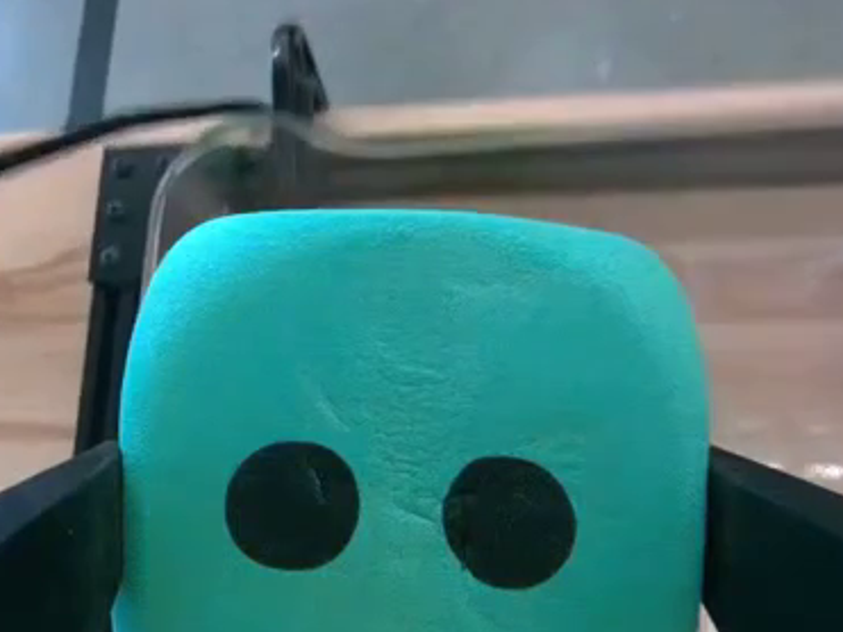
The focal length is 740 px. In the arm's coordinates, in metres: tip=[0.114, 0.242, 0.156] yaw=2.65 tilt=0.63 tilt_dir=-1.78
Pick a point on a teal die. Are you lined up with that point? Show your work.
Teal die: pixel (398, 446)
Where the gripper would land if it went straight down: (406, 467)
Gap right in the picture ≈ 0.002 m
Gap up in the picture ≈ 0.001 m
Picture right, in the arm's axes = (cos(yaw), sin(yaw)) = (cos(2.65), sin(2.65)) = (-0.882, 0.472)
Picture up, in the arm's axes = (-sin(yaw), cos(yaw)) = (-0.472, -0.882)
Move = gap right · picture right + gap up · picture up = 0.002 · (-0.882, 0.472) + 0.001 · (-0.472, -0.882) = (-0.002, 0.000) m
New position = tip + move = (0.114, 0.242) + (-0.002, 0.000) = (0.112, 0.242) m
Distance to move = √((-0.002)² + 0.000²) = 0.002 m
Lined up (within 0.02 m)? 0.002 < 0.02, so yes
